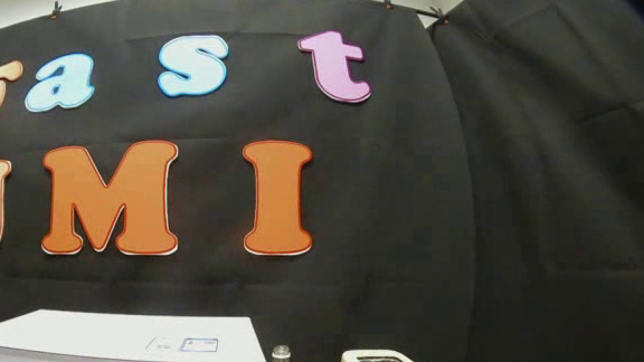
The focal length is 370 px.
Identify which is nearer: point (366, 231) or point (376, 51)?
point (366, 231)

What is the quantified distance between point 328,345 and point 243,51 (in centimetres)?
94.3

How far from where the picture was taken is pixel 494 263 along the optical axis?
3.085 feet

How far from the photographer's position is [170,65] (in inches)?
36.22

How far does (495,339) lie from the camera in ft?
2.755

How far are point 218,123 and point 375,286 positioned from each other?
623 mm

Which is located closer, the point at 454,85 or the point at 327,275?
the point at 327,275

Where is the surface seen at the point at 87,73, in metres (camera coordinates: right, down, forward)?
(-0.635, -0.408, 0.861)

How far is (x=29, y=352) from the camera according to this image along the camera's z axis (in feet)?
0.887

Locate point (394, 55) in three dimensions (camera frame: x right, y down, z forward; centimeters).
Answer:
(26.8, -47.9, 113.3)

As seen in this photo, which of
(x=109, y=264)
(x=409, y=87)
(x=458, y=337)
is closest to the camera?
(x=109, y=264)

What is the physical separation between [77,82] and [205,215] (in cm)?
60.3

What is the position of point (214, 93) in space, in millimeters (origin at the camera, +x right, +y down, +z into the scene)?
(-272, -280, 929)

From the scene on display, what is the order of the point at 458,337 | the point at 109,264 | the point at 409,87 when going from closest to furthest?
the point at 109,264
the point at 458,337
the point at 409,87

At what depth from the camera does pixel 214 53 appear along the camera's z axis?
96.4cm

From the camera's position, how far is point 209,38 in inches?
38.37

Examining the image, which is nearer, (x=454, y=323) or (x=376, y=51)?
(x=454, y=323)

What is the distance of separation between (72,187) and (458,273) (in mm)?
1094

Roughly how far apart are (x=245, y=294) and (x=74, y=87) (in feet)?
2.714

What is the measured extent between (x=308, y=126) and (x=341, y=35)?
0.418 metres

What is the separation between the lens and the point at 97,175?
2.586 ft

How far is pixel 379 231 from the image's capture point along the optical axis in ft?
3.064

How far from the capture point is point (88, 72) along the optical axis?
86.3 centimetres
